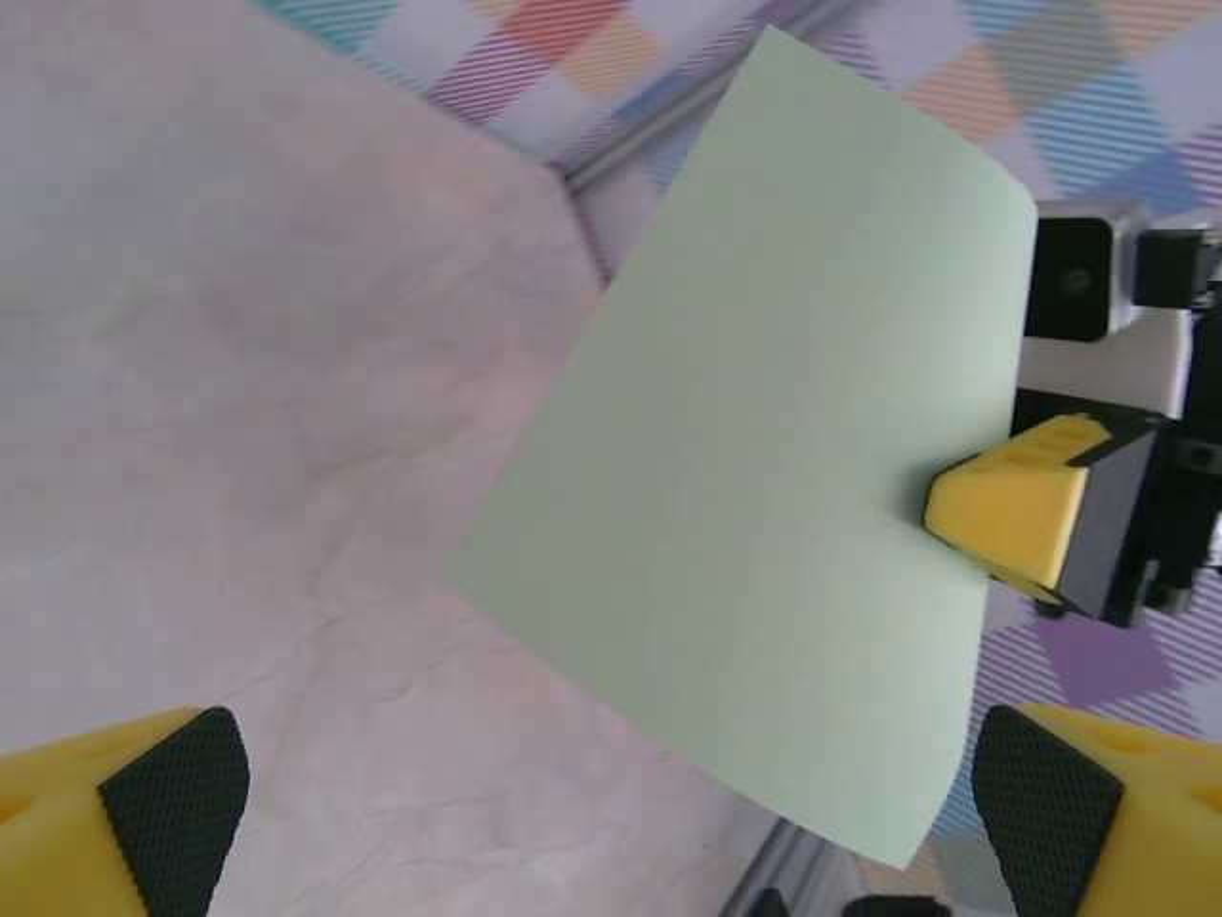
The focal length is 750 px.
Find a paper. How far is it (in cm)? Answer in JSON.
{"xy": [697, 535], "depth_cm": 21.0}
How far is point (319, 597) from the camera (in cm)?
36.8
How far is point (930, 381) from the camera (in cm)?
20.7
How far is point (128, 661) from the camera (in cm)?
28.4
